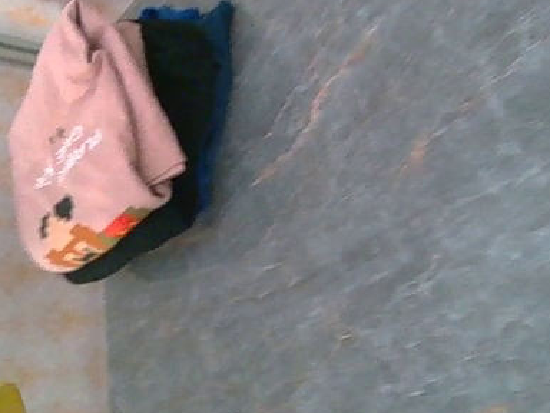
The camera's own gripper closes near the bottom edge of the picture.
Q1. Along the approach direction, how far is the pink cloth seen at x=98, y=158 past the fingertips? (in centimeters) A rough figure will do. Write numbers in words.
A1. Thirty-nine centimetres.

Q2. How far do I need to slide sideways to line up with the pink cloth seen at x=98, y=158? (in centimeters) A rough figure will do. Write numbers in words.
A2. Left eighteen centimetres.

